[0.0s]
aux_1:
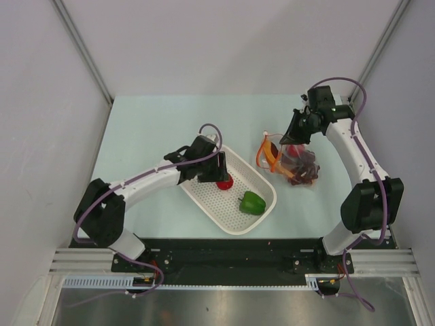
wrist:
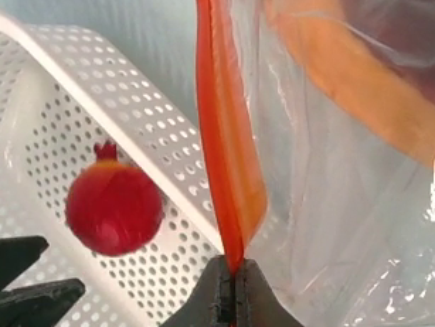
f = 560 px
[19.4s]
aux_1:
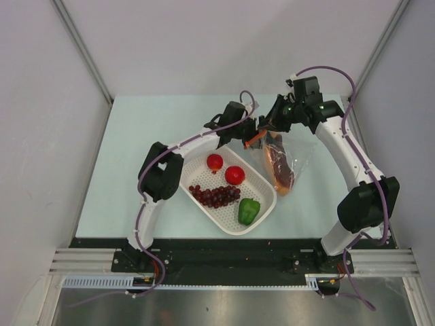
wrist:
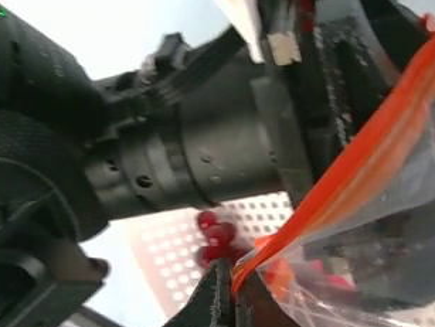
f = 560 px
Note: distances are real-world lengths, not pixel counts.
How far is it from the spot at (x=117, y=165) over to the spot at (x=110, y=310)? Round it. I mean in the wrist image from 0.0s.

Approx. 16 cm

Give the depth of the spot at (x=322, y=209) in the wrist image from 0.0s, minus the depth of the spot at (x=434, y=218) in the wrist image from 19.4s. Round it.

14 cm

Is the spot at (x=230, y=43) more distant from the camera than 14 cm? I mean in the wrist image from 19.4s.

Yes

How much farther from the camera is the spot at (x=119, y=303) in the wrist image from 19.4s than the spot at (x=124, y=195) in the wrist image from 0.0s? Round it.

29 cm

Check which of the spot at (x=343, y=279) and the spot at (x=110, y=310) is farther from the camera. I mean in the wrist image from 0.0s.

The spot at (x=110, y=310)

